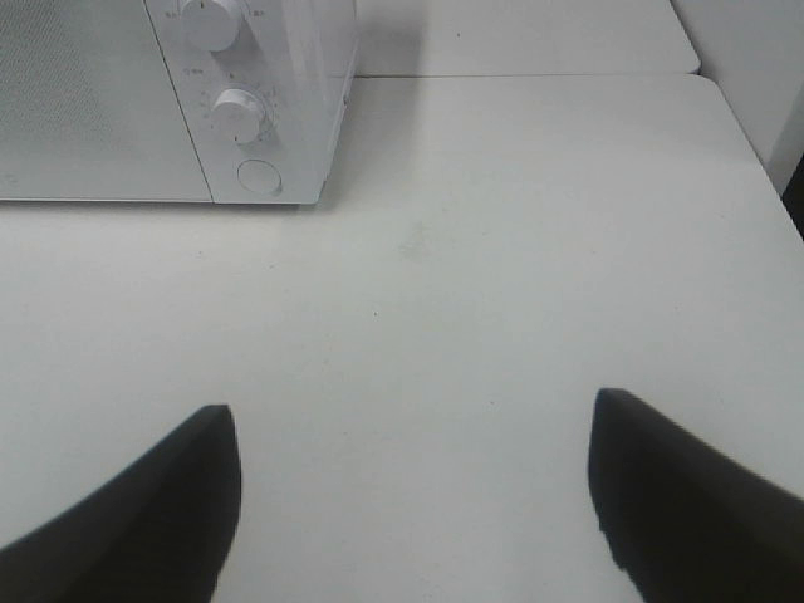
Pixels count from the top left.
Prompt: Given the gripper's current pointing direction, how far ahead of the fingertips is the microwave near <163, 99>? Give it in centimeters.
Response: About 39.7 centimeters along the axis.

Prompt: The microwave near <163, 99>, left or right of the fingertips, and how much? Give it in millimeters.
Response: 172 millimeters to the left or so.

